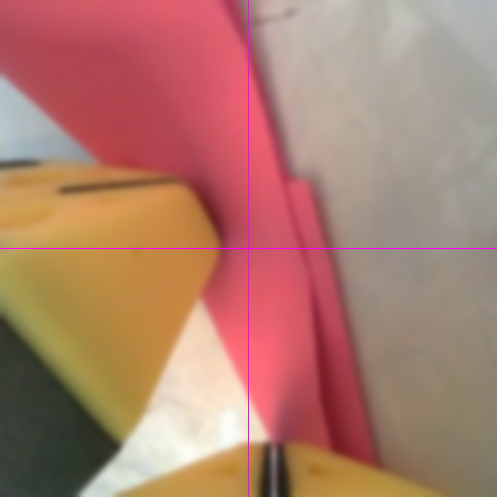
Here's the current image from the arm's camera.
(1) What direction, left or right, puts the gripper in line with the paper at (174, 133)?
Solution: left
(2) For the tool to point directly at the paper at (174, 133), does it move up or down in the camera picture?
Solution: up
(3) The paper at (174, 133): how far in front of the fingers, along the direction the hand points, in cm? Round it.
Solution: 2 centimetres
